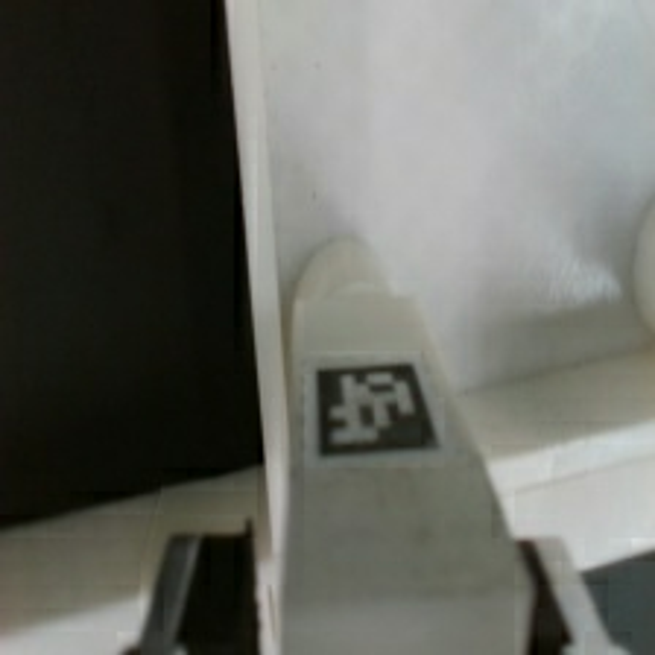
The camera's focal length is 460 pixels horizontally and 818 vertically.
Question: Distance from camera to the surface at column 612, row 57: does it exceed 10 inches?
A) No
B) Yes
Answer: A

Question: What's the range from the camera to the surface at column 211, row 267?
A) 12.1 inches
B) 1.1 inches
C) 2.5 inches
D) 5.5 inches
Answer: D

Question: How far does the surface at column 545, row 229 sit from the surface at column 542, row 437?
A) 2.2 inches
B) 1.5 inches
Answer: B

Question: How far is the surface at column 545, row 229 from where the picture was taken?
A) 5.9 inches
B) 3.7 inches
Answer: A

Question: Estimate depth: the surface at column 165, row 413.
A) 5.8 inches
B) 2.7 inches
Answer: A

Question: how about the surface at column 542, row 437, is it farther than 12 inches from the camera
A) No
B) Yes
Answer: A

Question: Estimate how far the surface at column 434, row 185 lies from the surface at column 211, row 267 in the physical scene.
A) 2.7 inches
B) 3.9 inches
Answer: A

